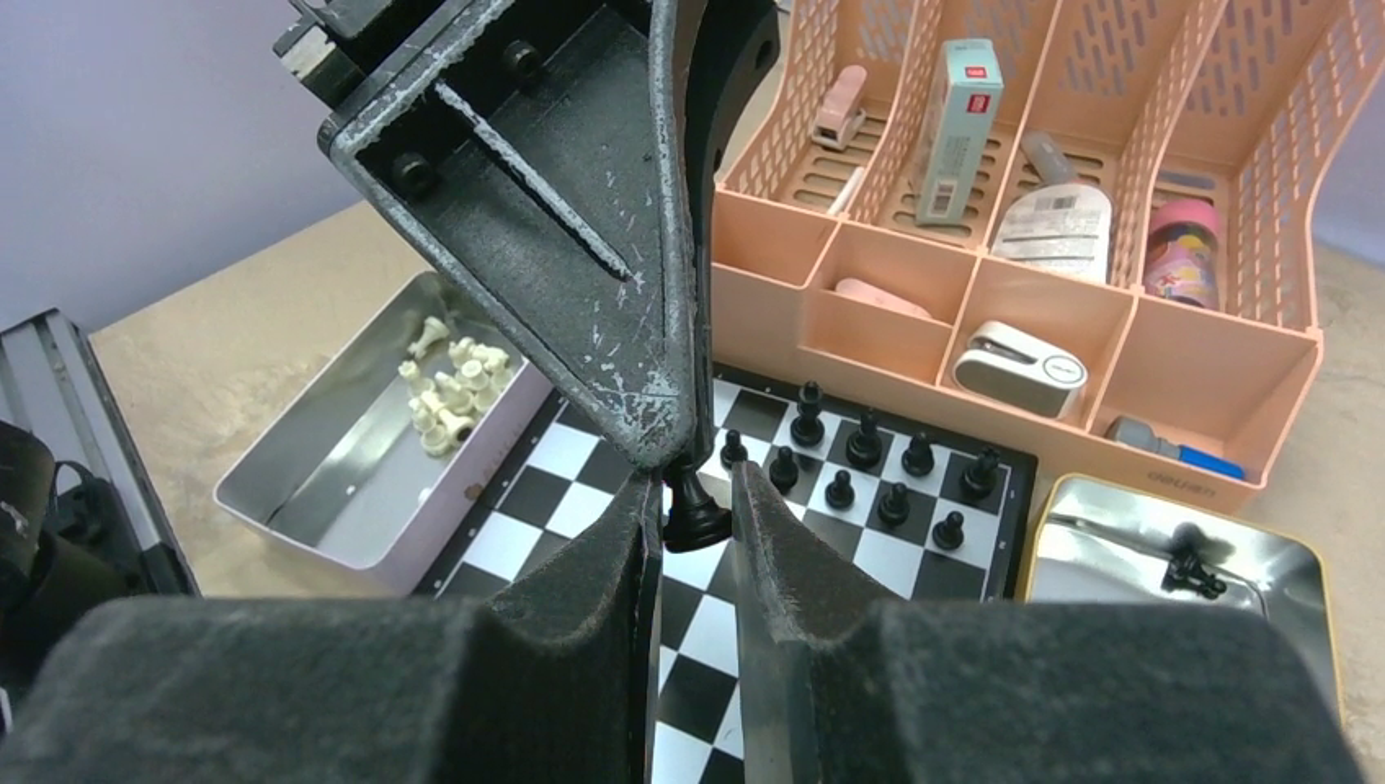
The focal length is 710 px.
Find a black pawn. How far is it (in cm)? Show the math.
Pixel: (696, 520)
Edges: (697, 466), (697, 549)
Size in pixels = 549 - 466 = 83 px
True size ≈ 1.6 cm
Depth = focal length × true size / size in pixels = 710 × 1.6 / 83 = 13.7 cm
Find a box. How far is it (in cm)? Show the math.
Pixel: (962, 106)
Edges: (923, 124), (985, 139)
Size in pixels = √((985 - 923)² + (139 - 124)²) = 64 px
True size ≈ 4.3 cm
Depth = focal length × true size / size in pixels = 710 × 4.3 / 64 = 47.7 cm
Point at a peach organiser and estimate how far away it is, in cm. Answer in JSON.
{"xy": [1046, 286], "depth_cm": 38.0}
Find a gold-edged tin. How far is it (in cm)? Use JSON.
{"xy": [1127, 561], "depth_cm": 36.3}
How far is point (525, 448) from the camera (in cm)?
41.4
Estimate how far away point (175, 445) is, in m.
0.452
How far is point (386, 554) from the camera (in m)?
0.342
